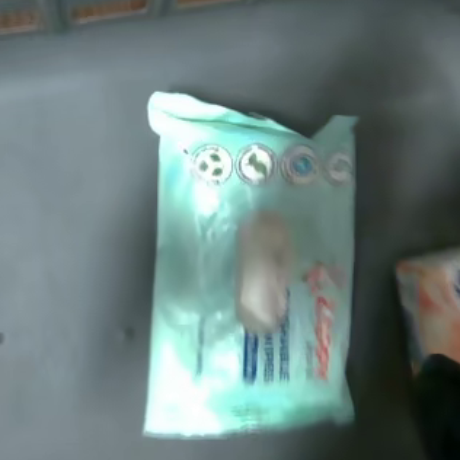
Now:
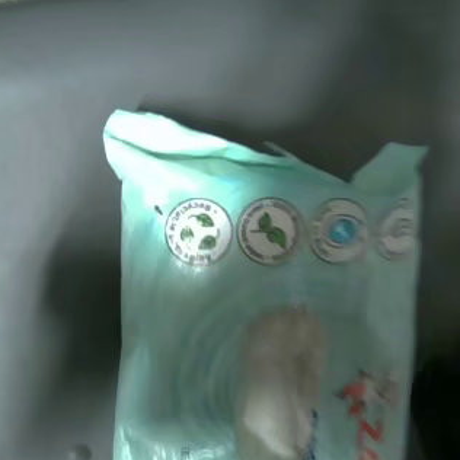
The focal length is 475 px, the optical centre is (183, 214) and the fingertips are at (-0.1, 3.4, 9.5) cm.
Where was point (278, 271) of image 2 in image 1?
[261, 189]
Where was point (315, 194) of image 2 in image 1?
[284, 142]
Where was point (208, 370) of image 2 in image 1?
[217, 258]
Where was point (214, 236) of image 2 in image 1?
[221, 167]
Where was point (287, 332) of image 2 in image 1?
[267, 230]
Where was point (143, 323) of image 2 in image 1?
[177, 225]
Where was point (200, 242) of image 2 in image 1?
[212, 171]
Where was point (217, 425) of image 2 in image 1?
[223, 298]
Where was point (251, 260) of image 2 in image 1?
[244, 182]
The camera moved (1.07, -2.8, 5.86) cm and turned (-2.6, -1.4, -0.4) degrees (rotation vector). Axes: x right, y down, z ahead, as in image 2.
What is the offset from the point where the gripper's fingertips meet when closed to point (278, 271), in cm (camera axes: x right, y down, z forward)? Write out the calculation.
Match in image 1: (261, 189)
Lens distortion: small
With the camera's turn undone = (261, 189) rotated by (2.6, 1.4, 0.4) degrees = (274, 168)
Parallax in y = 168 - 271 = -103 px
Pixels from centre = 168 - 214 = -46 px
Depth = (focal length × move down - pixels from centre × move ahead) / parallax = (475 × (-2.8) - (-46) × 5.86) / (-103) = (-1330 - (-269.56)) / (-103) = -1060.44 / (-103) = 10.3 cm
Right of the camera = (x - centre x) × depth / focal length = (278 - 183) × 10.3 / 475 = 2.1 cm
Down from the camera = (y - centre y) × depth / focal length = (271 - 214) × 10.3 / 475 = 1.2 cm
Offset = (right, down, depth) - fingertips = (2.1, 1.2, 10.3) - (-0.1, 3.4, 9.5) = (2.2, -2.2, 0.8) cm
If I closed now, would that point be between the fingertips? no
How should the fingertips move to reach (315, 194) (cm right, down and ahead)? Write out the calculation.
Match in image 1: (284, 142)
Lens distortion: small
With the camera's turn undone = (284, 142) rotated by (2.6, 1.4, 0.4) degrees = (298, 120)
Parallax in y = 120 - 194 = -74 px
Pixels from centre = 120 - 214 = -94 px
Depth = (focal length × move down - pixels from centre × move ahead) / parallax = (475 × (-2.8) - (-94) × 5.86) / (-74) = (-1330 - (-550.84)) / (-74) = -779.16 / (-74) = 10.5 cm
Right of the camera = (x - centre x) × depth / focal length = (315 - 183) × 10.5 / 475 = 2.9 cm
Down from the camera = (y - centre y) × depth / focal length = (194 - 214) × 10.5 / 475 = -0.4 cm
Offset = (right, down, depth) - fingertips = (2.9, -0.4, 10.5) - (-0.1, 3.4, 9.5) = (3.0, -3.8, 1.0) cm
If I closed now, would that point be between the fingertips? no
